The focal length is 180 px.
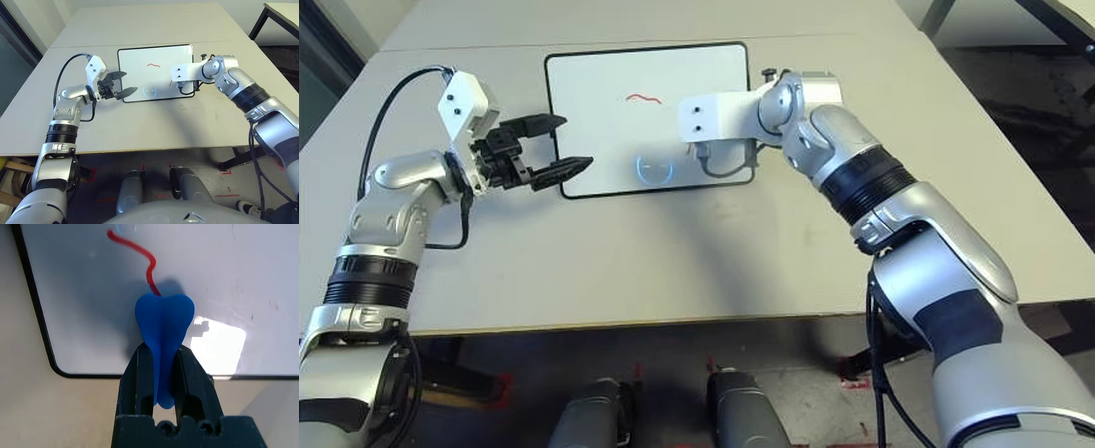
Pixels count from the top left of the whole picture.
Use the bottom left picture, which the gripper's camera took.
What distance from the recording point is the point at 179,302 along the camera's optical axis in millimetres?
105

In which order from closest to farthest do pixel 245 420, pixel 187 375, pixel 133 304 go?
1. pixel 245 420
2. pixel 187 375
3. pixel 133 304

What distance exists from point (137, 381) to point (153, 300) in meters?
0.047

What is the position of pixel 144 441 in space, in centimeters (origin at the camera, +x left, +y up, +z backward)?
(0.1, -3.2, -5.4)

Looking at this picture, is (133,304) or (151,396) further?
(133,304)

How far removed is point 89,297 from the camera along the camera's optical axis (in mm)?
118

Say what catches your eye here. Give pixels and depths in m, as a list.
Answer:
- blue eraser (164, 317): 0.106 m
- red stroke (152, 263): 0.112 m

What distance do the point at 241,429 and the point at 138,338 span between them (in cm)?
8.8

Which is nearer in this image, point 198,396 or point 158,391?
point 198,396

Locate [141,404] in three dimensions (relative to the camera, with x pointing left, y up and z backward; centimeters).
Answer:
(0.2, -2.7, -7.3)

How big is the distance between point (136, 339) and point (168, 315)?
1.46 inches

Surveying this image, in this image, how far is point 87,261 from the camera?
10.9 centimetres

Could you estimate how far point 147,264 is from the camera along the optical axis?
0.112m

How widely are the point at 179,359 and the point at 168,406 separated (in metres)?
0.034

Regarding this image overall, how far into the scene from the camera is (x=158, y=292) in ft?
0.394

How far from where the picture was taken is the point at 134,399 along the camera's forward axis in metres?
0.076

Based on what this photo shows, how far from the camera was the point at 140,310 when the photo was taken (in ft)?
0.347

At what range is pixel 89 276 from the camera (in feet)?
0.369
